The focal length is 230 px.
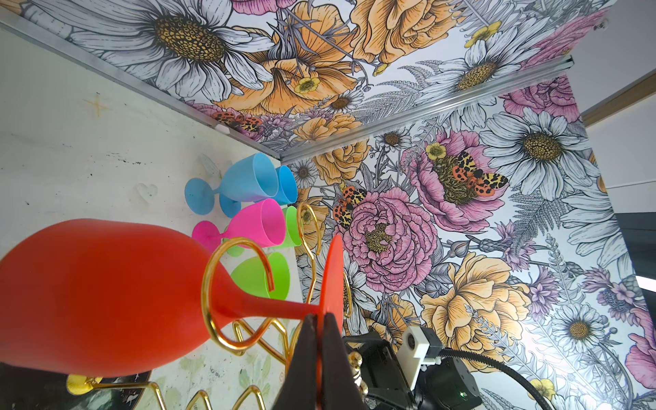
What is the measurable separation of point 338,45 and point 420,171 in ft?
1.642

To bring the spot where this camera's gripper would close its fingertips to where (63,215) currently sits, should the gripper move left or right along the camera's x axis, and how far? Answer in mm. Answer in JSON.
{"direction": "left", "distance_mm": 316}

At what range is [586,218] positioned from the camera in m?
0.650

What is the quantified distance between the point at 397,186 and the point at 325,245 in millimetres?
341

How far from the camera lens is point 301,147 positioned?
0.919 meters

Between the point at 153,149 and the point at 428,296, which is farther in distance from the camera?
the point at 428,296

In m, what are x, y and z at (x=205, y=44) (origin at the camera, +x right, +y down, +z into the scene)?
(-0.197, -0.248, 0.399)

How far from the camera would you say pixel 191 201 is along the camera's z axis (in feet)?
1.533

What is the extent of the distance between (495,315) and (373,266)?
0.379 m

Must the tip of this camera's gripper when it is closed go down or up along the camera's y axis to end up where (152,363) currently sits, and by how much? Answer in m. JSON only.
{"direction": "down", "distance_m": 0.023}

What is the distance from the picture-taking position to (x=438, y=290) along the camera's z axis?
75.8cm

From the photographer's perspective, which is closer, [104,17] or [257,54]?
[104,17]

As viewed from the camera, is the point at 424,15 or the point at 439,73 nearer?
the point at 424,15

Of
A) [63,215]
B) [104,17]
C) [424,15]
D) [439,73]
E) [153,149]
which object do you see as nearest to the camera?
[63,215]

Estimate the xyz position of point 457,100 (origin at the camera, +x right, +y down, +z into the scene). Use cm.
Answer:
(45.5, -29.9, 76.3)

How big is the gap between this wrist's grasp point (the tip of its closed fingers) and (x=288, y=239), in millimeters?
390

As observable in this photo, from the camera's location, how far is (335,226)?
0.890 meters

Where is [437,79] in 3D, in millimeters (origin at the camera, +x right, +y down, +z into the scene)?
(338, -315, 661)

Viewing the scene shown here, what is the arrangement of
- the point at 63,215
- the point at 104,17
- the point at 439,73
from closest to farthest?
1. the point at 63,215
2. the point at 104,17
3. the point at 439,73

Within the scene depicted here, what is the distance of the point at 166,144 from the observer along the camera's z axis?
0.444 m

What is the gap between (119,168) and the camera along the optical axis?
0.357 metres

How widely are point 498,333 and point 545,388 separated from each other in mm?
158

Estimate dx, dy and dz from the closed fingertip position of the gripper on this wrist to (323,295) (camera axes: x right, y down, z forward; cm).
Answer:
(0.2, -1.3, 0.1)

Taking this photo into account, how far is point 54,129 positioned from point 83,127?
33 millimetres

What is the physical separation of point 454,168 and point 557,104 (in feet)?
1.055

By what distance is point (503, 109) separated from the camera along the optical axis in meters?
0.733

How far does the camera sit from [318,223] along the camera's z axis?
2.997ft
